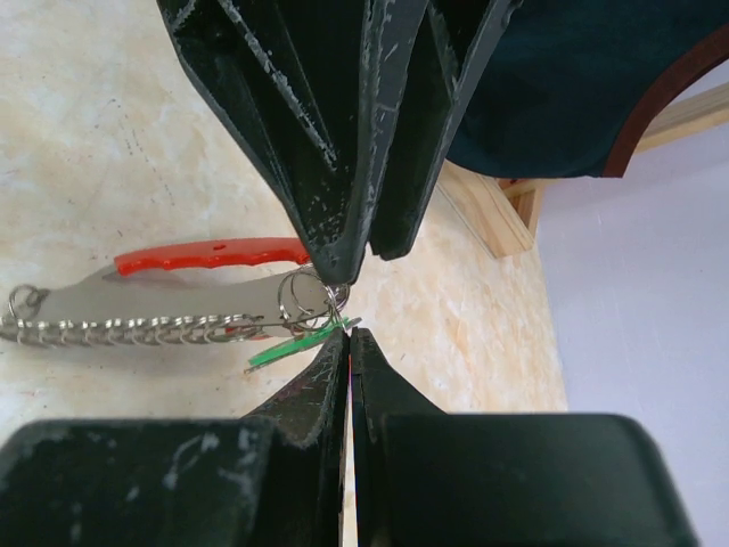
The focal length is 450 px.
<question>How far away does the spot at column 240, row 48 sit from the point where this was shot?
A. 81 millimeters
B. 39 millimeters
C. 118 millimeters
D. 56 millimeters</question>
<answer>C.</answer>
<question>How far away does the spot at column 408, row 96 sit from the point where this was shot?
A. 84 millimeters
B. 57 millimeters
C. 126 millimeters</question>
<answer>C.</answer>
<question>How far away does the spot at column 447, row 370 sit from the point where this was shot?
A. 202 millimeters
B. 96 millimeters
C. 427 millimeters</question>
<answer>C.</answer>
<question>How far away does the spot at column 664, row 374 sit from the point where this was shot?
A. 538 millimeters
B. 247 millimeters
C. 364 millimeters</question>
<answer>A.</answer>
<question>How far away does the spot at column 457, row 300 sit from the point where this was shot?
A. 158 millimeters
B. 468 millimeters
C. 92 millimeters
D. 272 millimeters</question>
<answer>B.</answer>
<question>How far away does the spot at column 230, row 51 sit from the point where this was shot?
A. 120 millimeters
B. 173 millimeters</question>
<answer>A.</answer>
